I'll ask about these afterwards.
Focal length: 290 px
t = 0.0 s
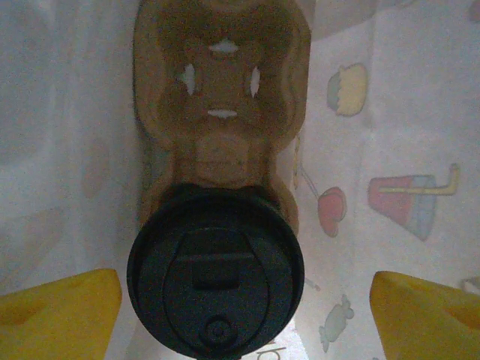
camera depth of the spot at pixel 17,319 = 7 centimeters
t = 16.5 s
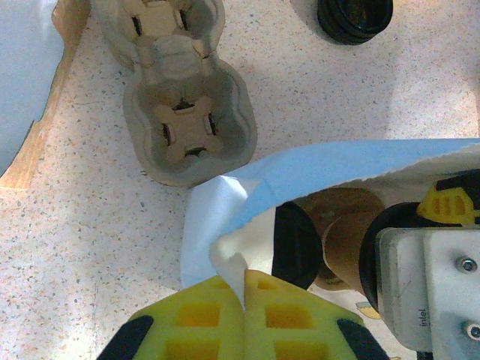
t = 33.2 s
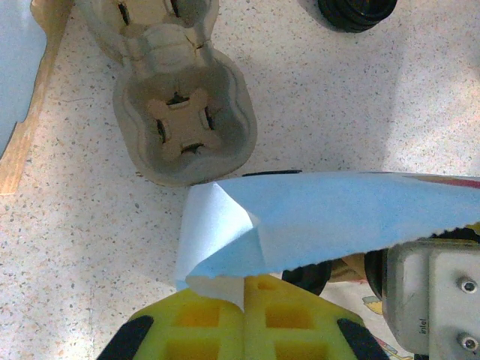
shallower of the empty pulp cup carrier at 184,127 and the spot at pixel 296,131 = the empty pulp cup carrier at 184,127
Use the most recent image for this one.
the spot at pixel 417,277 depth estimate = 11 centimeters
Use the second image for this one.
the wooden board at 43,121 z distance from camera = 27 centimeters
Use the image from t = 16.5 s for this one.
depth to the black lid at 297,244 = 23 centimeters
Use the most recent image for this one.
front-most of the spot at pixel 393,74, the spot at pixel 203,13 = the spot at pixel 203,13
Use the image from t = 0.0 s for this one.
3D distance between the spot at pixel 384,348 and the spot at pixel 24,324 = 9 centimeters
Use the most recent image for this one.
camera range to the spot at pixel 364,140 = 36 centimeters
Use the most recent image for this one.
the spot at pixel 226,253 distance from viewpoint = 6 centimeters
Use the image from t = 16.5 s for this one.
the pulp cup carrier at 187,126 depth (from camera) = 28 centimeters
